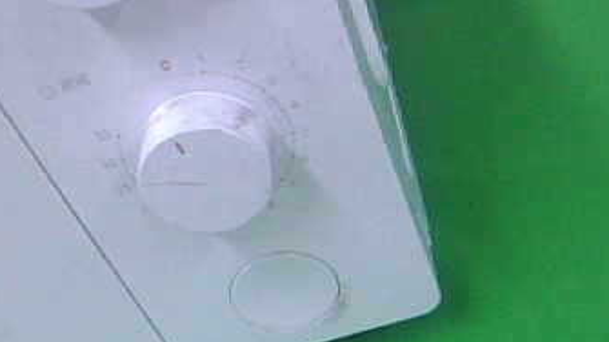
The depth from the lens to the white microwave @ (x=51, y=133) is 9.8 inches.
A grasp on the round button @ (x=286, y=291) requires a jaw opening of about 1.4 inches.
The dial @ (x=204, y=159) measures 1.3 inches across.
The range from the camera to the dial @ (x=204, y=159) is 9.3 inches.
